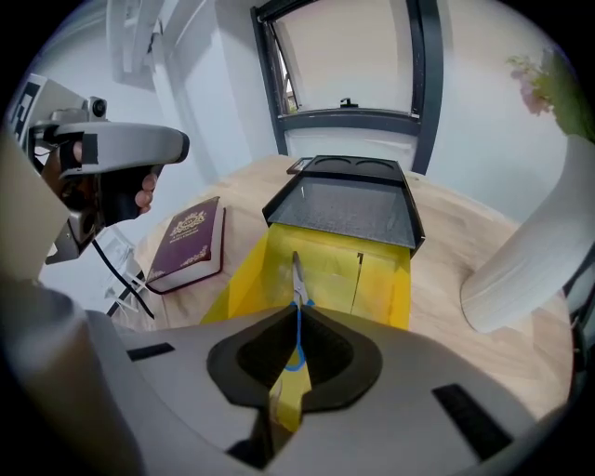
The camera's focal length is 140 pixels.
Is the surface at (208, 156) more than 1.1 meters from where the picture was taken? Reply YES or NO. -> NO
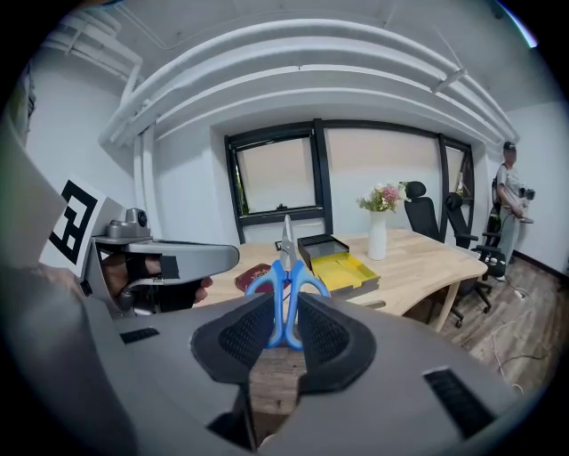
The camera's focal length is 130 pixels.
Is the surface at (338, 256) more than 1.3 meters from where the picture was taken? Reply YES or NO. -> NO
